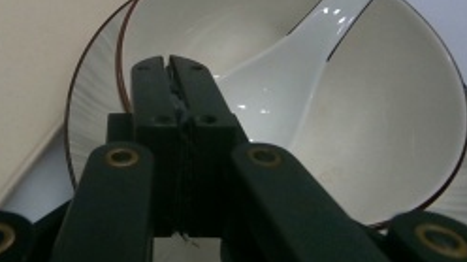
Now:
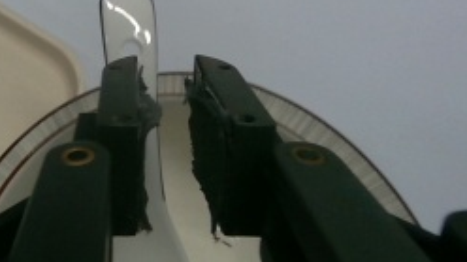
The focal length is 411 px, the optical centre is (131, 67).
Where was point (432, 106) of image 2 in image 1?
[446, 6]
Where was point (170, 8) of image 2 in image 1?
out of view
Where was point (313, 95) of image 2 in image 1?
out of view
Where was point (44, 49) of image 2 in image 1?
out of view
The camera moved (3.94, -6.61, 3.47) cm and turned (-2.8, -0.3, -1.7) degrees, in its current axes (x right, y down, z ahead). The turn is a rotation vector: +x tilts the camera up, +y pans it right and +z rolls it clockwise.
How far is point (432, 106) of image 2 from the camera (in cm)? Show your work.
Same point in image 1: (446, 6)
Lens distortion: small
With the camera's turn undone = (446, 6) rotated by (2.8, 0.3, 1.7) degrees = (454, -5)
Shift in y = -5 - 106 = -111 px
Pixels from centre = -5 - 67 = -72 px
Depth = (focal length * move down - pixels from centre * move ahead) / shift = (411 * (-6.61) - (-72) * 3.47) / (-111) = (-2716.71 - (-249.84)) / (-111) = -2466.87 / (-111) = 22.2 cm
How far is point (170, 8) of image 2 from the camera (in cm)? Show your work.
Same point in image 1: out of view, so can't triangulate
Estimated depth: about 24.7 cm
